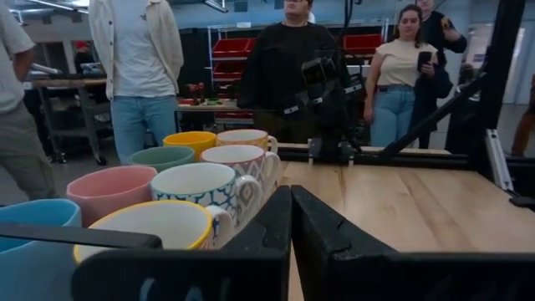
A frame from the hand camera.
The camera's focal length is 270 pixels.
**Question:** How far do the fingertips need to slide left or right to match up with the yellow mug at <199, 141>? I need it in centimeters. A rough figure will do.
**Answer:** left by 13 centimeters

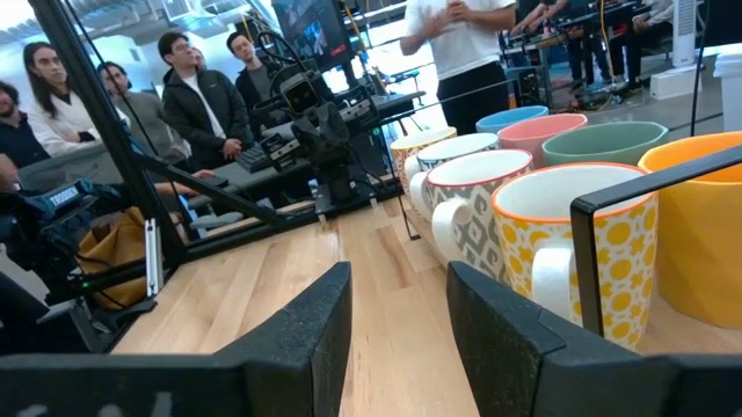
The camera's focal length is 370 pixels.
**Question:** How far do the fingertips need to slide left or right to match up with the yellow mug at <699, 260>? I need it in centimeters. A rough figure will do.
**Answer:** right by 18 centimeters

